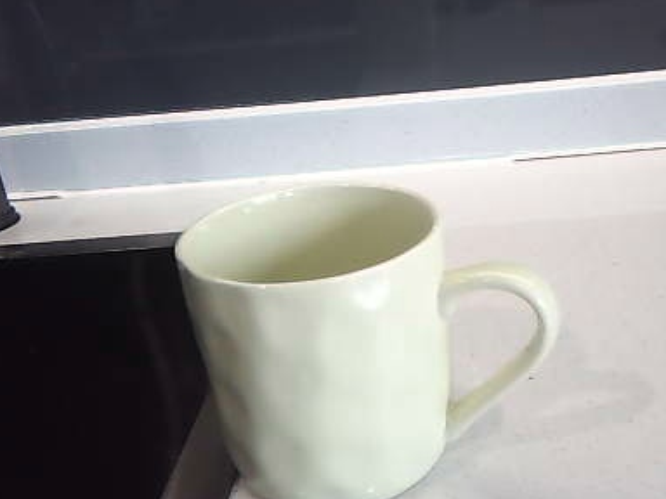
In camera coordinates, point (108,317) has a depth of 43 cm.
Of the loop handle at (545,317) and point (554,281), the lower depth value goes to the loop handle at (545,317).
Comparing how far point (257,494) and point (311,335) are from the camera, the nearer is point (311,335).
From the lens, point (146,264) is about 48 cm away.
